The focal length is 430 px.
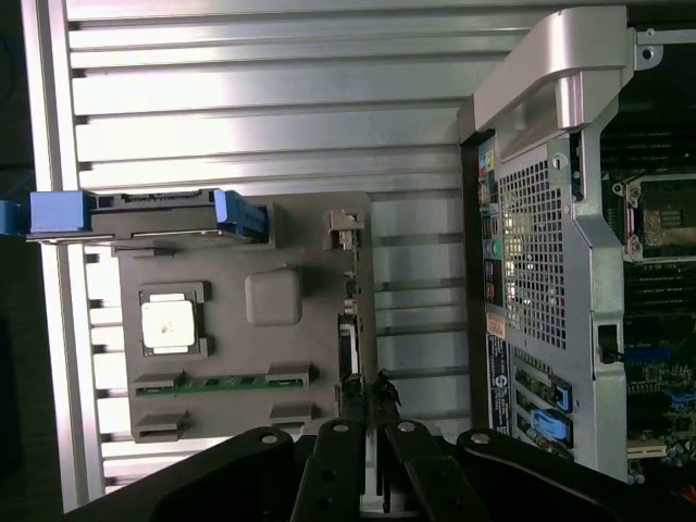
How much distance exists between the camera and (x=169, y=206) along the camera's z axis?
0.218 meters

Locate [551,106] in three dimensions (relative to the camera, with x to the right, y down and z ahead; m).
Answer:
(0.112, -0.087, 0.232)

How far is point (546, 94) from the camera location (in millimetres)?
238

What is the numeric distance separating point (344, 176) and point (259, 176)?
0.074m

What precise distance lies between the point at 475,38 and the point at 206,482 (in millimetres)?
400

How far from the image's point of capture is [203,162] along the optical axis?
372 millimetres

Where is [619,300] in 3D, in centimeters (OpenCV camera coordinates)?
(13.7, 1.7, 21.3)

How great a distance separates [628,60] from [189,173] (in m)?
0.321

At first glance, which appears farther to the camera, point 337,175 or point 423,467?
point 337,175

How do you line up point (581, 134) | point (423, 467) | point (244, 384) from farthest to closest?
1. point (244, 384)
2. point (581, 134)
3. point (423, 467)

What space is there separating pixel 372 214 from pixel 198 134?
0.167 metres

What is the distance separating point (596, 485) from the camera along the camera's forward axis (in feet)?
0.271

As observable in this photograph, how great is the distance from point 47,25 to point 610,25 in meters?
0.430

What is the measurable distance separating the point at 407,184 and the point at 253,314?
8.00 inches

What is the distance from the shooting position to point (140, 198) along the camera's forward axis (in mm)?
218

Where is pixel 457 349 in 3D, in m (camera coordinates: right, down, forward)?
(0.098, 0.075, 0.382)

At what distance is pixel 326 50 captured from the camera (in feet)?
1.213

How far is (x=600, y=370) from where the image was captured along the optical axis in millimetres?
214

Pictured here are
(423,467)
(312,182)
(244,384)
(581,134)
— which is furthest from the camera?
(312,182)

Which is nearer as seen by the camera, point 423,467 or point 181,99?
point 423,467

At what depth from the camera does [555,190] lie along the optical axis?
0.241 m

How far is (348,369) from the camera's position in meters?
0.298
